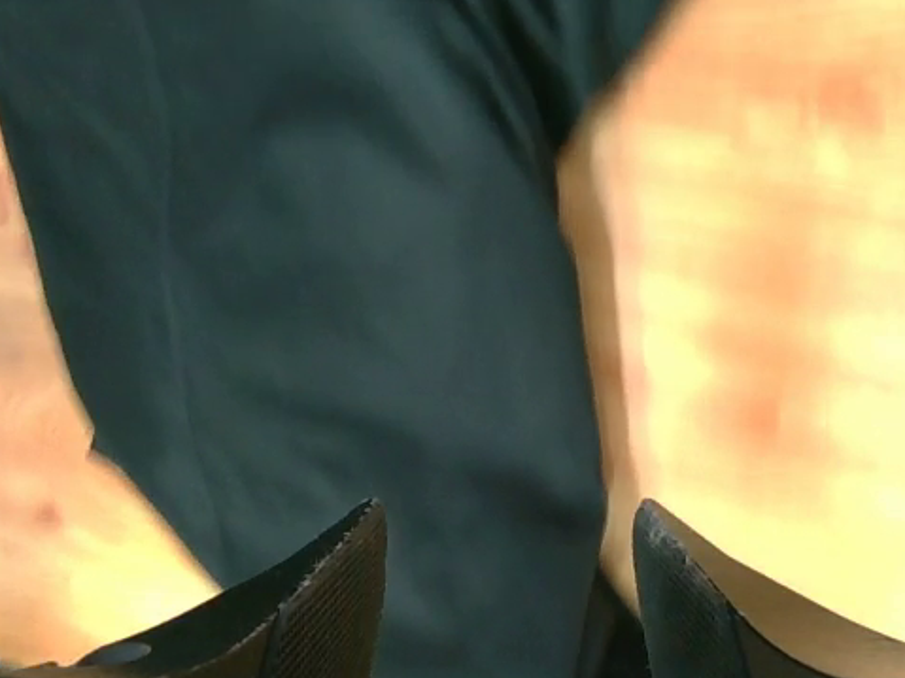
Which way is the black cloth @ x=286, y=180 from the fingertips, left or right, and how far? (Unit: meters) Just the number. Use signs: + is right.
-0.089
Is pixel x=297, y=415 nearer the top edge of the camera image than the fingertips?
yes
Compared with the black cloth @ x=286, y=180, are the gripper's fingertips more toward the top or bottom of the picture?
bottom
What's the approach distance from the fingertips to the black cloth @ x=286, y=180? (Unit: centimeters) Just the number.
17.8
